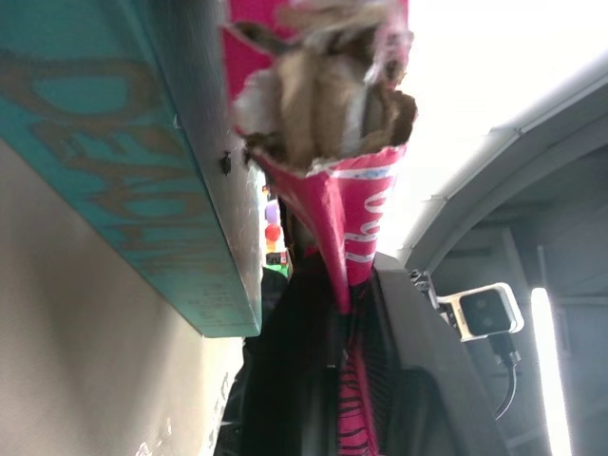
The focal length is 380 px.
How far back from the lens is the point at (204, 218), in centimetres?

8.3

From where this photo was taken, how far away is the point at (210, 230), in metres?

0.087

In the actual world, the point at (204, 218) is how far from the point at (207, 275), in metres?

0.029

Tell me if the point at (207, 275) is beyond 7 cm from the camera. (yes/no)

yes

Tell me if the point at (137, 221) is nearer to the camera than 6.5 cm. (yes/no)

no

